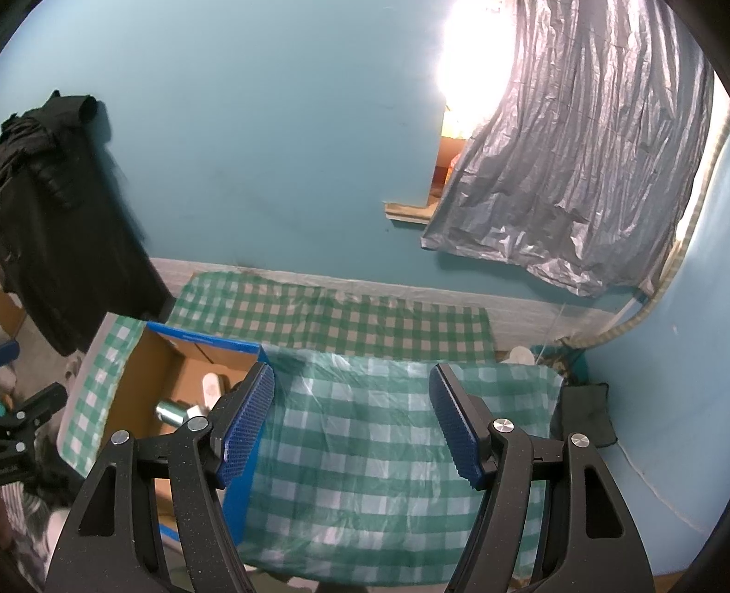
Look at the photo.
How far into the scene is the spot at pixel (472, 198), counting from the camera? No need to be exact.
Roughly 62 cm.
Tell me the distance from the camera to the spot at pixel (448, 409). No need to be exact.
Roughly 9 cm.
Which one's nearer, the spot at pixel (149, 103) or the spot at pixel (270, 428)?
The spot at pixel (270, 428).
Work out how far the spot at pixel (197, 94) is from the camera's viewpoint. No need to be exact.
Roughly 48 cm.
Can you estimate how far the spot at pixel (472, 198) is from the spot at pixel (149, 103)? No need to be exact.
Roughly 91 cm.
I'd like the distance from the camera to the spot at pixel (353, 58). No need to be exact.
Roughly 43 cm.
